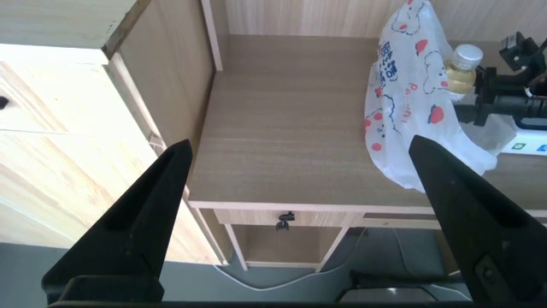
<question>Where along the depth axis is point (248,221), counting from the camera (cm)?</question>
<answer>57.2</answer>
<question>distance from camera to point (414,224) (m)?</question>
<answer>0.584</answer>
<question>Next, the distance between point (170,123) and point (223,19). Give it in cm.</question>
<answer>33.0</answer>
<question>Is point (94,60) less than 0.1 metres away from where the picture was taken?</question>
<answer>No.</answer>
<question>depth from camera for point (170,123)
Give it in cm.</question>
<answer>45.8</answer>
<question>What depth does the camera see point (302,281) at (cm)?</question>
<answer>107.1</answer>
